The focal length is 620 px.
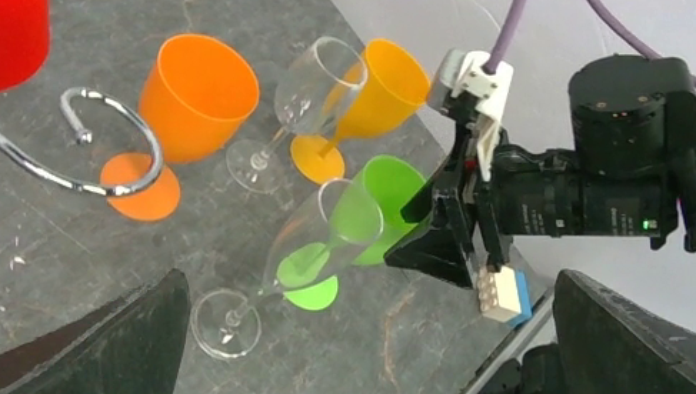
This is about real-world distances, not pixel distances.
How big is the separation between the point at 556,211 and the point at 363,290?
0.320 metres

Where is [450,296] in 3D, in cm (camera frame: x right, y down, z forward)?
(12.8, 12.3, 75.3)

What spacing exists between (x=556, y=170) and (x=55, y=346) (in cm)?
35.4

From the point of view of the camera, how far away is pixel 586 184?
0.385 m

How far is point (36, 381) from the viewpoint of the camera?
8.6cm

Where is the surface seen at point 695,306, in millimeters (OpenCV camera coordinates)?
(468, 147, 799)

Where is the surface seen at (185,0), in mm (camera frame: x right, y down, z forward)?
(-197, -239, 766)

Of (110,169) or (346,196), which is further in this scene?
(110,169)

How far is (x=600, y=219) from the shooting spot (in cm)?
38.7

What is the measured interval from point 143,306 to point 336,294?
0.542m

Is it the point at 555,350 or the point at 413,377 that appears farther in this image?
the point at 413,377

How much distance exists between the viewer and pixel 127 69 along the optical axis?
2.167 feet

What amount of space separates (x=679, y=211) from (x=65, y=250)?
46.7 cm

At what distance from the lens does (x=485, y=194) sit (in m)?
0.402

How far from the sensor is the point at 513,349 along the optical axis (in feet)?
2.517

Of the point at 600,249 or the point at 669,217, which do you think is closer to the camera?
the point at 669,217

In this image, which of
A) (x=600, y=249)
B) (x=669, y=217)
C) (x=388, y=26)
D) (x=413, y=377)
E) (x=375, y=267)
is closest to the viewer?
(x=669, y=217)

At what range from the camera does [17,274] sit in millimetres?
492

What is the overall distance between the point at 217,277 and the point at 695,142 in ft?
1.370

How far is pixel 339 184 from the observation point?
1.444 ft

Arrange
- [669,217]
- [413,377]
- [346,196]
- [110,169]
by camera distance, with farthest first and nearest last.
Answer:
1. [413,377]
2. [110,169]
3. [346,196]
4. [669,217]

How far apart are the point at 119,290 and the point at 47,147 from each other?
0.147 metres

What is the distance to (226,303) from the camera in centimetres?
57.9
